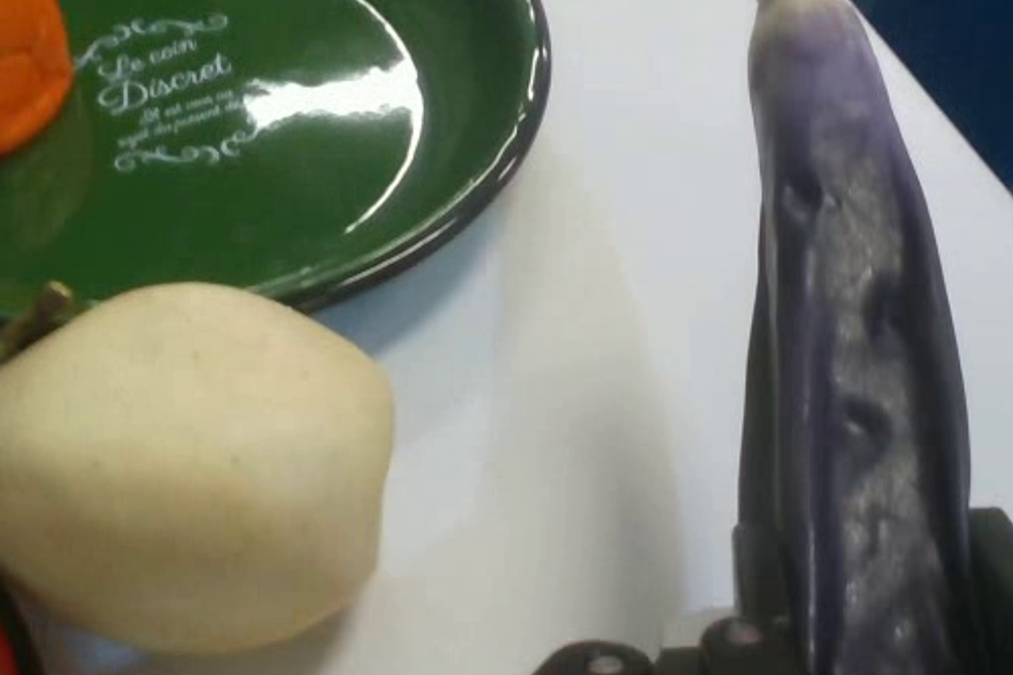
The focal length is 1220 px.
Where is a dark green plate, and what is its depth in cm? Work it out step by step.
Position in the image: (313, 88)
Endpoints: (65, 105), (543, 105)
Span in the image = 543 − 65 = 478 px
Physical span ≈ 14.0 cm
Distance from the camera = focal length × physical span / span in the image = 1220 × 14.0 / 478 = 35.7 cm
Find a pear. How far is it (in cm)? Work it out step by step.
Position in the image: (195, 436)
Endpoints: (196, 284), (196, 651)
Span in the image = 651 − 284 = 367 px
Physical span ≈ 7.6 cm
Distance from the camera = focal length × physical span / span in the image = 1220 × 7.6 / 367 = 25.3 cm
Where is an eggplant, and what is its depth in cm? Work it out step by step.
Position in the image: (853, 471)
Endpoints: (749, 373), (954, 349)
Span in the image = √((954 − 749)² + (373 − 349)²) = 206 px
Physical span ≈ 3.1 cm
Distance from the camera = focal length × physical span / span in the image = 1220 × 3.1 / 206 = 18.4 cm
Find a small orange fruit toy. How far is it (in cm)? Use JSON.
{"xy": [33, 37], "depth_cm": 34.1}
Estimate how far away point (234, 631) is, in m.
0.251
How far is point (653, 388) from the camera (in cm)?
34.0
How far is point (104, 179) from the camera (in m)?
0.348
